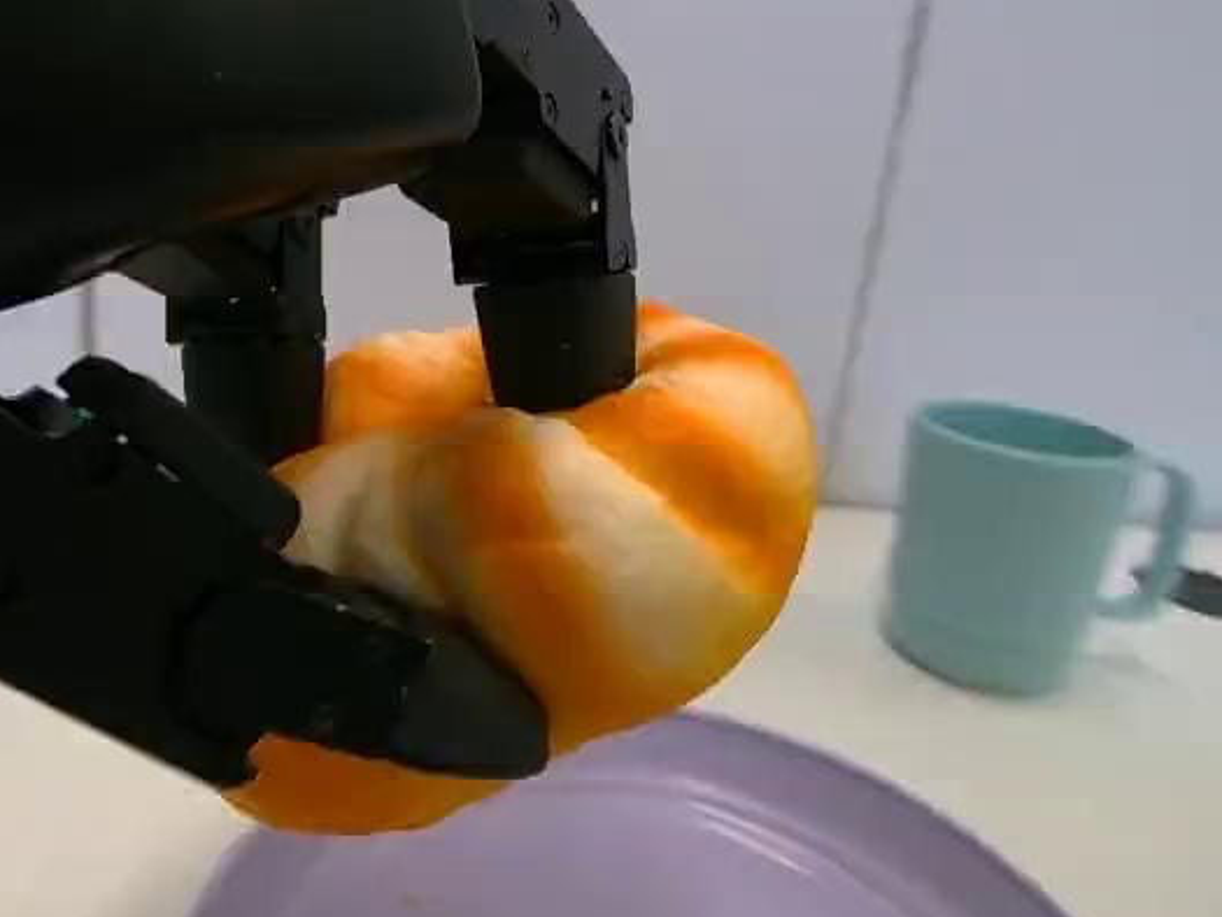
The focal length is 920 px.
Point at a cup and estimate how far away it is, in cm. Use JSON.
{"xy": [1018, 496], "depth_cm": 31.3}
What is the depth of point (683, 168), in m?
0.430
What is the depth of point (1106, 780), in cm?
29.9
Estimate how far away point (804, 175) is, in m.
0.432
